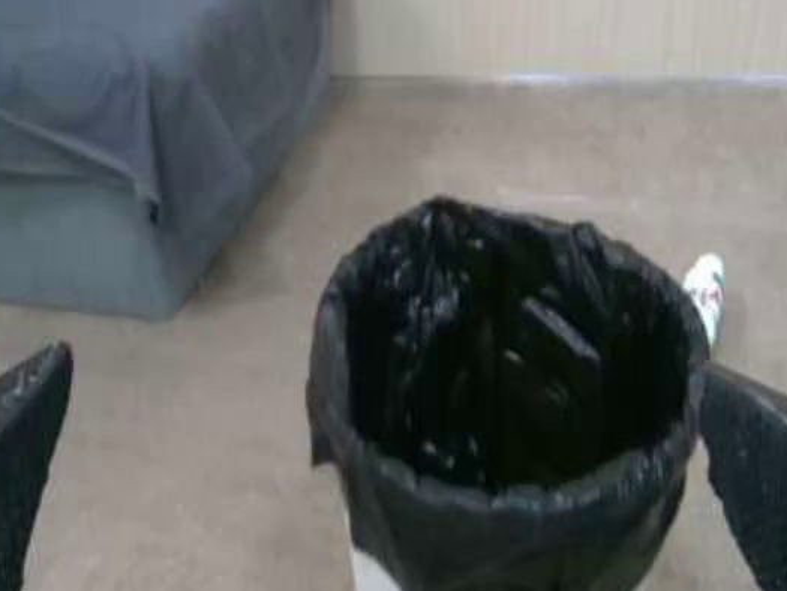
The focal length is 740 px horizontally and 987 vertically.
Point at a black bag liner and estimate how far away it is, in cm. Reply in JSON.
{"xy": [505, 368], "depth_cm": 58.9}
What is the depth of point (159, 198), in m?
0.890
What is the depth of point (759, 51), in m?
1.332
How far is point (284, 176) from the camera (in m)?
1.310
